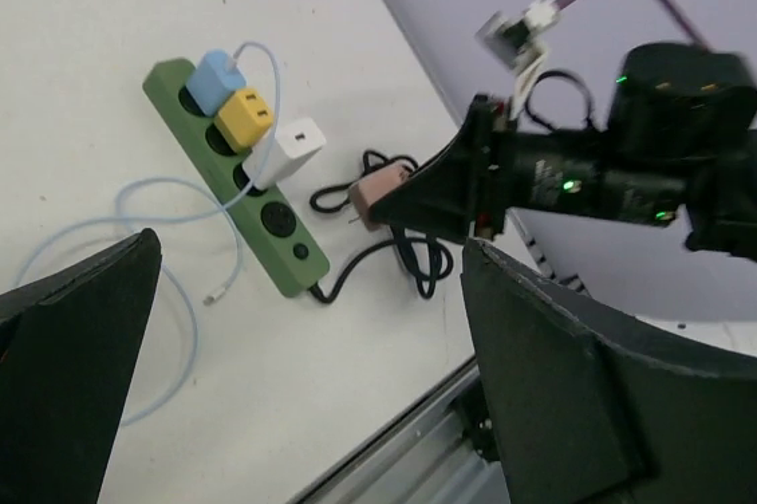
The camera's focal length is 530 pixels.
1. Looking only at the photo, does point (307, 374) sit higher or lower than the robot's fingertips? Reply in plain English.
In the photo, point (307, 374) appears lower than the robot's fingertips.
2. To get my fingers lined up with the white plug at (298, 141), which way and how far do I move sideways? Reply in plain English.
The side offset from the fingertips to the white plug at (298, 141) works out to 2.5 centimeters to the left.
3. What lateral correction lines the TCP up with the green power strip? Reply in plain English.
Laterally, the green power strip lies away from the gripper tips by 2.7 centimeters to the left.
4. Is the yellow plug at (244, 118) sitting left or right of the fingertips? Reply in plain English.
With the gripper as reference, the yellow plug at (244, 118) sits to the left.
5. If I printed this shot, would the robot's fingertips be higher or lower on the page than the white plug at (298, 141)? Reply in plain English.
In the shot, the robot's fingertips appear lower than the white plug at (298, 141).
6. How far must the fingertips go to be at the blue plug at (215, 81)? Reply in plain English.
The distance from the fingertips to the blue plug at (215, 81) is 34.3 centimeters.
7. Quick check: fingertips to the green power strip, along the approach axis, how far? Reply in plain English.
The green power strip lies ahead of the gripper tips, along the gripper axis, by 16.3 centimeters.
